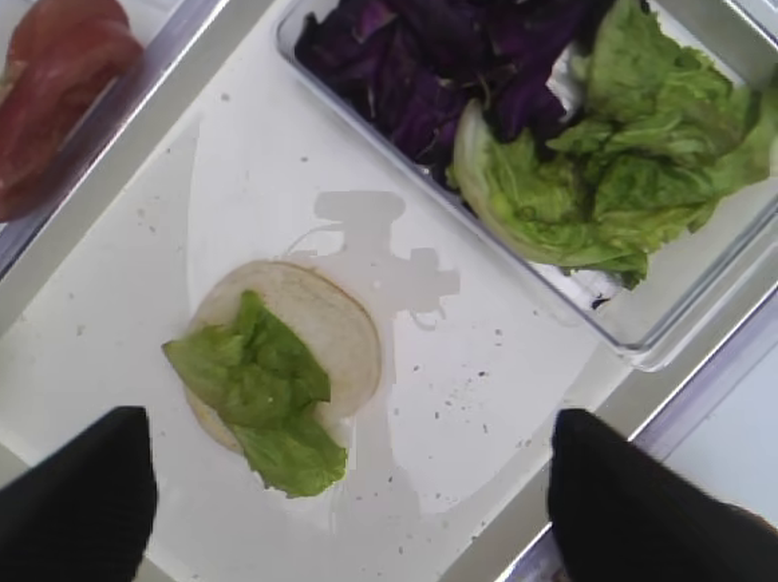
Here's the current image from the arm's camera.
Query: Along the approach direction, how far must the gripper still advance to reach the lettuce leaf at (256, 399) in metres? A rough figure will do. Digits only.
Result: 0.14
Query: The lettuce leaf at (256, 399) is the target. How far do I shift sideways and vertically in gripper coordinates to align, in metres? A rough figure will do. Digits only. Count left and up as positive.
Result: (0.04, -0.08)
